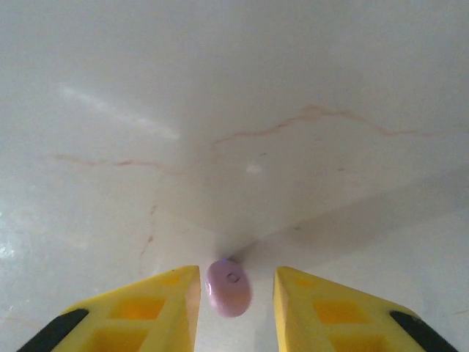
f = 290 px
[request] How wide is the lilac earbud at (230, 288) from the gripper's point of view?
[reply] 1.6 cm
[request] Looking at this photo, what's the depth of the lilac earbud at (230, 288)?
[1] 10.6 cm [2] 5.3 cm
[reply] 1
